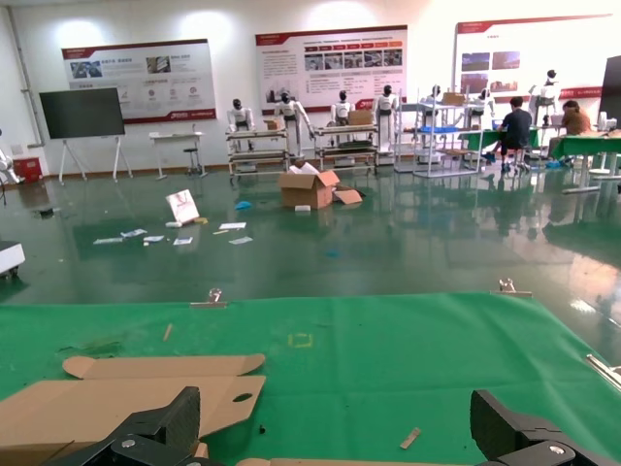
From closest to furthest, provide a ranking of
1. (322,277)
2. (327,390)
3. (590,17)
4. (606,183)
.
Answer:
(327,390) < (322,277) < (606,183) < (590,17)

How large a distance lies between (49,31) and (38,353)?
26.474 ft

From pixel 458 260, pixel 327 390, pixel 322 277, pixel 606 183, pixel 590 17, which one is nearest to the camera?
pixel 327 390

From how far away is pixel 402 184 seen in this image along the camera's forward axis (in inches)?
231.77

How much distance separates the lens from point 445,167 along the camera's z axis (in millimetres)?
6795

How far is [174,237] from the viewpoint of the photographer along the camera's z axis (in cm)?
391.1

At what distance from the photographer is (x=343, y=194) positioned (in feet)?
15.196

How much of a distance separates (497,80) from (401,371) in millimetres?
7499

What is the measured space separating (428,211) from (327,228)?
1.333 meters

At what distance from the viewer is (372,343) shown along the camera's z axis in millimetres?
610

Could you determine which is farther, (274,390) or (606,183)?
(606,183)

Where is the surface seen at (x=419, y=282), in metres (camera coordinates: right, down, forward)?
(0.772, 0.336, 2.744)

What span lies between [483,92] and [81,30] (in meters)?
7.111

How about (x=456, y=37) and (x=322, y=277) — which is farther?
(x=456, y=37)

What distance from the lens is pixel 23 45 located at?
652.6 centimetres

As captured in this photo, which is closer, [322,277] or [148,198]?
[322,277]

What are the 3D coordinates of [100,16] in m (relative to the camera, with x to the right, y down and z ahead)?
(-3.662, -3.787, 6.485)

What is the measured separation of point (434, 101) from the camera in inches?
250.22

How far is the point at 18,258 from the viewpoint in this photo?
2.781m

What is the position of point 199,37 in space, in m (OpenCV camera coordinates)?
(-2.009, -3.515, 6.694)

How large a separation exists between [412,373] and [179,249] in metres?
3.329

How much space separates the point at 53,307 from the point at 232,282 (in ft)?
6.736

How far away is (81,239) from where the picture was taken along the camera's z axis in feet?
12.933
